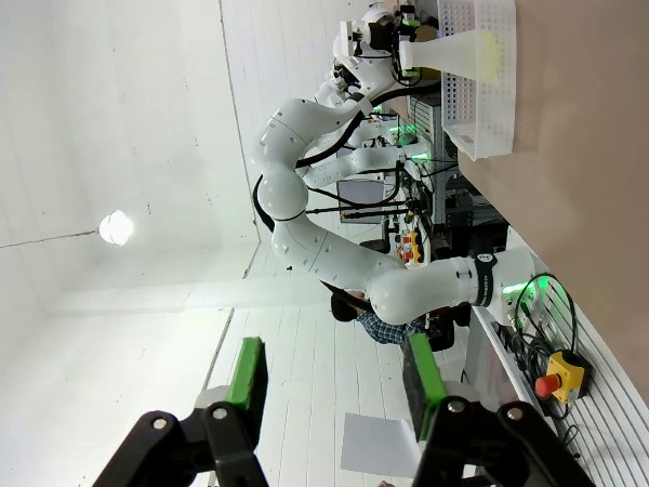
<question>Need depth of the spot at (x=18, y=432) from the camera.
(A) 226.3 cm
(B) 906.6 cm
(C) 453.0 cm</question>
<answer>(A)</answer>
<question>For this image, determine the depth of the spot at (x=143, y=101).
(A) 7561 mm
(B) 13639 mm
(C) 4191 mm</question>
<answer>(C)</answer>
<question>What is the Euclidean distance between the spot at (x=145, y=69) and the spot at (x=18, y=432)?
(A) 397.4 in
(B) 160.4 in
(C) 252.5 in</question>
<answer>(B)</answer>
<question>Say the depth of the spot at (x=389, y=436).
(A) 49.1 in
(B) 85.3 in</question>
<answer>(A)</answer>
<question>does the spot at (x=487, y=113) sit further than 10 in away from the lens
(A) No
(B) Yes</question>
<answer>(B)</answer>
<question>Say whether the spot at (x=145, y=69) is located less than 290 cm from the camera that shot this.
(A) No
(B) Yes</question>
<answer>(A)</answer>
